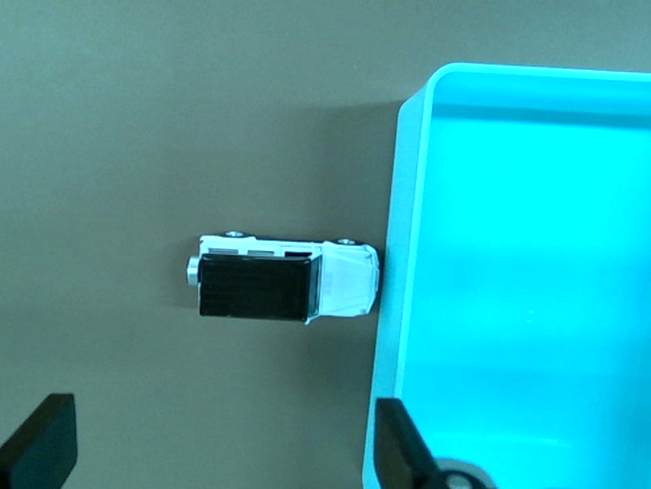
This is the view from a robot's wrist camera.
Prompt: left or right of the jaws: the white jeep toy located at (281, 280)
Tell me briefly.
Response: I'm going with right.

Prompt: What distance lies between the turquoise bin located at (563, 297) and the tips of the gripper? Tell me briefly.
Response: About 31.4 cm from the turquoise bin located at (563, 297).

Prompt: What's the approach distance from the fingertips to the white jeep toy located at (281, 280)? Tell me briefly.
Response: 16.2 cm from the fingertips.

